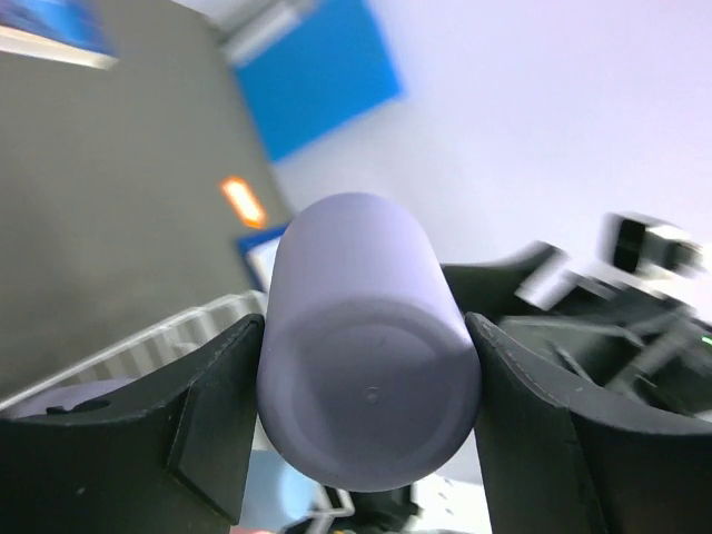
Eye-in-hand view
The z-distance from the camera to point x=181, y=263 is 21 inches.
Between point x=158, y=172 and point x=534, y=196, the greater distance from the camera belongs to point x=534, y=196.
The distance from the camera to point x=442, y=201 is 30 inches.
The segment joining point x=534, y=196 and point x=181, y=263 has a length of 21 inches.
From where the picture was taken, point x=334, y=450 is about 4 inches away.
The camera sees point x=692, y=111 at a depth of 24 inches.
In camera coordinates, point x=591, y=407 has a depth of 3 inches.
